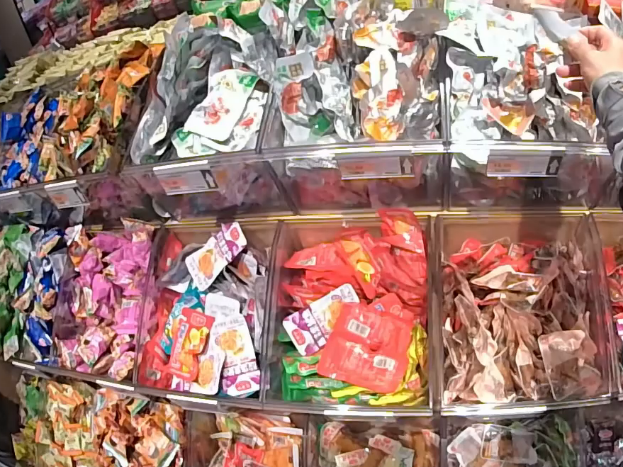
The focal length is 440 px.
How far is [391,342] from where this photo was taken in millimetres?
623

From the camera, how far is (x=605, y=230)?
1.842 feet

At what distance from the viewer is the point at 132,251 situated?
0.752 m

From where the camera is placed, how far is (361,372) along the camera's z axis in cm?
60.4

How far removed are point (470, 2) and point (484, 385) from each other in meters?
0.586

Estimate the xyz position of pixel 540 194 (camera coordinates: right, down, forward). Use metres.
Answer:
(0.380, -0.070, 0.660)

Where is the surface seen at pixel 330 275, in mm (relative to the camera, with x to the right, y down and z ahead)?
(28, 65, 670)

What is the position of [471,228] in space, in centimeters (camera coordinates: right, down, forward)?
(25.3, -0.9, 66.1)

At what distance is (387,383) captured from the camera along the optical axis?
1.991ft

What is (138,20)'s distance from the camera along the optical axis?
3144mm

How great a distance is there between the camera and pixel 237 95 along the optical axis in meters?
0.627

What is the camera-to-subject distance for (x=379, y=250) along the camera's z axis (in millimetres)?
669

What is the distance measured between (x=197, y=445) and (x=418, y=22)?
848 mm

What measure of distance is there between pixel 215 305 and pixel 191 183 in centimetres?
20.2

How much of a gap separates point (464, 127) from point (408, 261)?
0.215m

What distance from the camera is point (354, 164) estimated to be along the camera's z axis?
21.44 inches

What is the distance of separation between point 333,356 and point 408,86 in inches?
15.58

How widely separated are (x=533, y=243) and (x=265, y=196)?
457 mm
